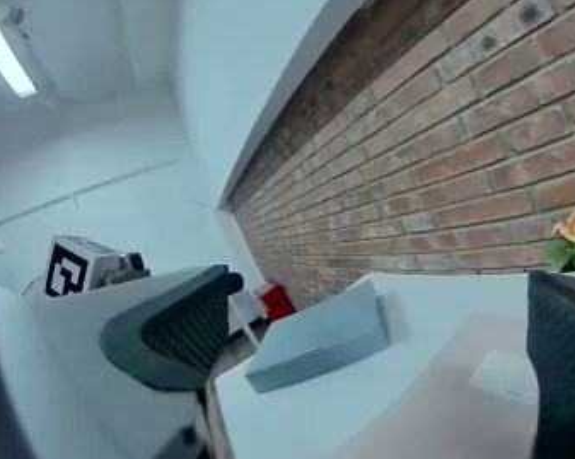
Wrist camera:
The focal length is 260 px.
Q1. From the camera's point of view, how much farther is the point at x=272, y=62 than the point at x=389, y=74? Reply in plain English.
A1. It's 16.3 centimetres deeper.

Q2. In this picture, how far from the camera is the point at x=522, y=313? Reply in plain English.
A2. It's roughly 33.3 centimetres from the lens.

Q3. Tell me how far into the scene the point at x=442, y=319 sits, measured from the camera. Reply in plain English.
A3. The depth is 47.3 centimetres.

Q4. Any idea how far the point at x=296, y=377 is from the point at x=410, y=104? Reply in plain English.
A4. About 64.4 centimetres.

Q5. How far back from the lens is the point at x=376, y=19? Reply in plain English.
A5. 42.2 centimetres or so.

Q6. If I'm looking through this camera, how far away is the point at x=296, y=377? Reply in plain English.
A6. Approximately 56.7 centimetres.

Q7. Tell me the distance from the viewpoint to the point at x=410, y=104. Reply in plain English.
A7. The camera is 46.2 centimetres from the point at x=410, y=104.

